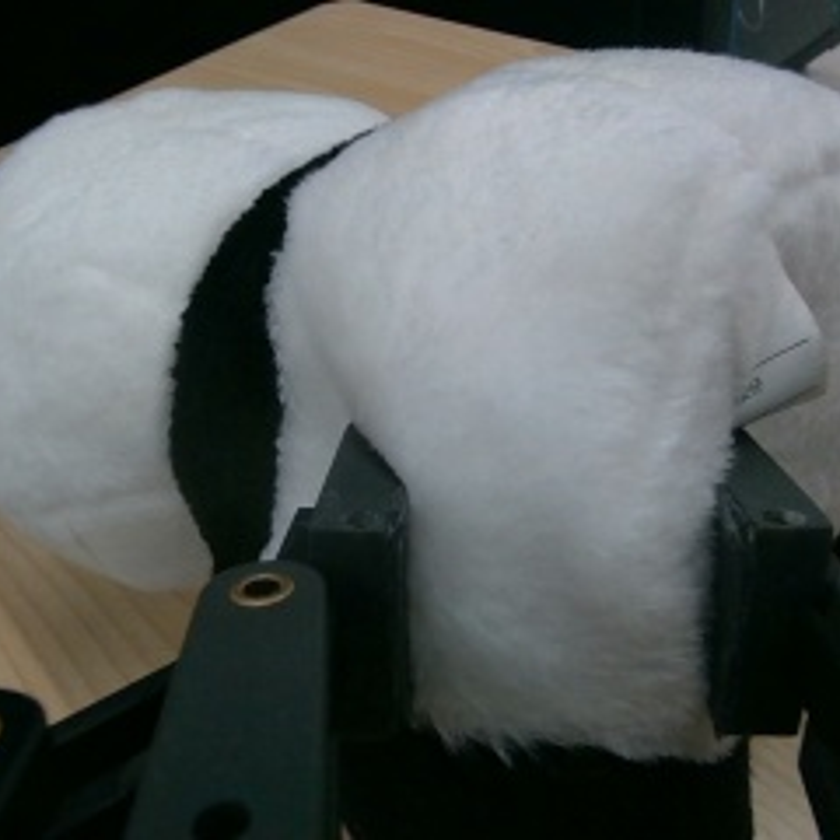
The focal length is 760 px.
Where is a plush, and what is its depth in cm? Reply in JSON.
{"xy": [509, 274], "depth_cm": 7.7}
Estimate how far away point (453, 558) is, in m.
0.08
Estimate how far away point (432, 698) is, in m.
0.09
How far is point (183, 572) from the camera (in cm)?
15.6
